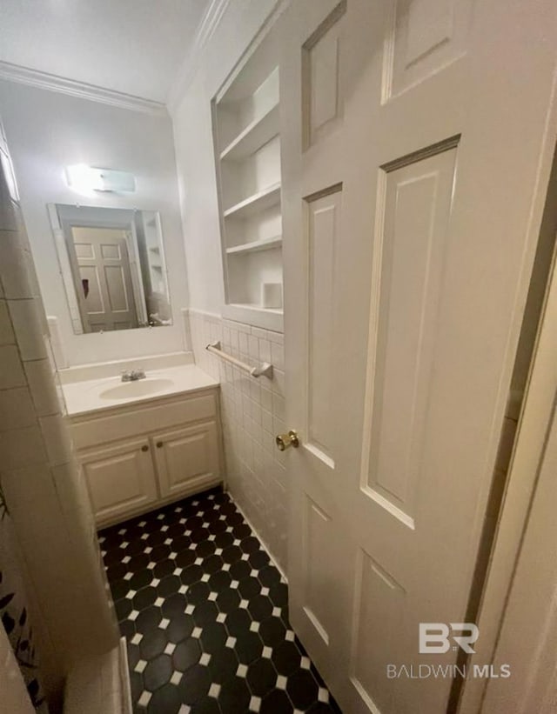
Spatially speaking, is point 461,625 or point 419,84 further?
point 461,625

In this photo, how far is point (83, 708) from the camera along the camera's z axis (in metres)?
0.86

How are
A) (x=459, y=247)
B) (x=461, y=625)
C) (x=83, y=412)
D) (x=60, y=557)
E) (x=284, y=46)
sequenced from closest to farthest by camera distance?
(x=459, y=247) < (x=461, y=625) < (x=284, y=46) < (x=60, y=557) < (x=83, y=412)

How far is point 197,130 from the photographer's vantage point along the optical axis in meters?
1.51

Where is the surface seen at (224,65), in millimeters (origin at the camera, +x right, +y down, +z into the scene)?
(-215, -1155, 1160)

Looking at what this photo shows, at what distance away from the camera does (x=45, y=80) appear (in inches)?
58.1

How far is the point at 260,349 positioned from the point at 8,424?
0.82 metres

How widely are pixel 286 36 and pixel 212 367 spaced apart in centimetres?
151

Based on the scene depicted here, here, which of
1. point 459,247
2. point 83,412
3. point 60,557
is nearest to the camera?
point 459,247

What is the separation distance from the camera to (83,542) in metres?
0.90

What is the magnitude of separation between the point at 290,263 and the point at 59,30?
4.79 feet

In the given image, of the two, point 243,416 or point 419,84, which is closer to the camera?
point 419,84

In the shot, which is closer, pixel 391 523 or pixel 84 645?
pixel 391 523

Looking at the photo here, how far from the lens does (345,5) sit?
530mm

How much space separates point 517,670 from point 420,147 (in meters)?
0.87

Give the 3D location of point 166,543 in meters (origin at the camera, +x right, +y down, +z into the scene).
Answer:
(-0.62, 1.03, 1.63)

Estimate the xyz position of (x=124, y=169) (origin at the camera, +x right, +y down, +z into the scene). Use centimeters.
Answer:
(-93, -114, 177)

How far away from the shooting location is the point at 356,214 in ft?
1.89

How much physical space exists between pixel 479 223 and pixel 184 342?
6.50 feet

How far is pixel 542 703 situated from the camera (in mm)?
469

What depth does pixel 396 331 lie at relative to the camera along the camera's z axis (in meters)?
0.55

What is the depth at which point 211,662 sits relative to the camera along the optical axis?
112cm

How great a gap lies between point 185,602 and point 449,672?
1.18 meters
